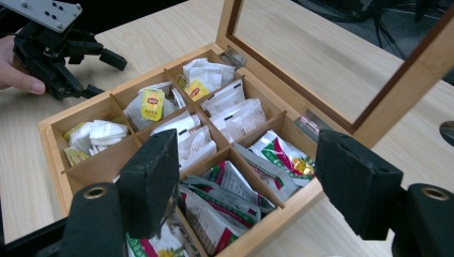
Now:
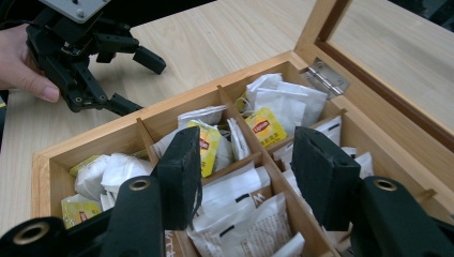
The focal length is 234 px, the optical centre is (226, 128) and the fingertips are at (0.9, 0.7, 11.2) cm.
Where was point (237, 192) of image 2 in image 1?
[179, 129]
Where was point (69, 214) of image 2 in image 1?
[71, 154]
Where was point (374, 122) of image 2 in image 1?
[260, 80]
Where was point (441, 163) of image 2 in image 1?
[289, 96]
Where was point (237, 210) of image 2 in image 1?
[180, 140]
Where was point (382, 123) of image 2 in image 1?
[264, 80]
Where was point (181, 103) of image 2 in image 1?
[140, 81]
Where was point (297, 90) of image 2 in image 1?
[215, 67]
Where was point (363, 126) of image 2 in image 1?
[253, 83]
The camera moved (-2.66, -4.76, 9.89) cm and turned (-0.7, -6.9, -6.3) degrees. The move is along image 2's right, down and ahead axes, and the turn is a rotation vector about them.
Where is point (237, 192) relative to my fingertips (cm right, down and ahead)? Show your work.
Match in image 1: (179, 129)
Lens distortion: small
With the camera's turn undone = (179, 129) rotated by (0.7, 6.9, 6.3) degrees = (208, 123)
Disparity in y = 123 - 192 = -69 px
Pixels from centre = 123 - 128 = -5 px
Depth = (focal length * move down - pixels from centre * move ahead) / disparity = (234 * (-4.76) - (-5) * 9.89) / (-69) = (-1113.84 - (-49.45)) / (-69) = -1064.39 / (-69) = 15.4 cm
Right of the camera = (x - centre x) * depth / focal length = (237 - 226) * 15.4 / 234 = 0.7 cm
Down from the camera = (y - centre y) * depth / focal length = (192 - 128) * 15.4 / 234 = 4.2 cm
From the fingertips = (right, down, depth) - fingertips = (0.7, 4.2, 15.4) - (0.9, 0.7, 11.2) = (-0.2, 3.5, 4.2) cm
Between the fingers? no
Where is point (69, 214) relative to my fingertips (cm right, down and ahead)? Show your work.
Match in image 1: (71, 154)
Lens distortion: small
With the camera's turn undone = (71, 154) rotated by (0.7, 6.9, 6.3) degrees = (107, 135)
Disparity in y = 135 - 214 = -79 px
Pixels from centre = 135 - 128 = 7 px
Depth = (focal length * move down - pixels from centre * move ahead) / disparity = (234 * (-4.76) - 7 * 9.89) / (-79) = (-1113.84 - 69.23) / (-79) = -1183.07 / (-79) = 15.0 cm
Right of the camera ~ -10.3 cm
Down from the camera ~ 5.6 cm
From the fingertips = (right, down, depth) - fingertips = (-10.3, 5.6, 15.0) - (0.9, 0.7, 11.2) = (-11.2, 4.9, 3.8) cm
Between the fingers? no
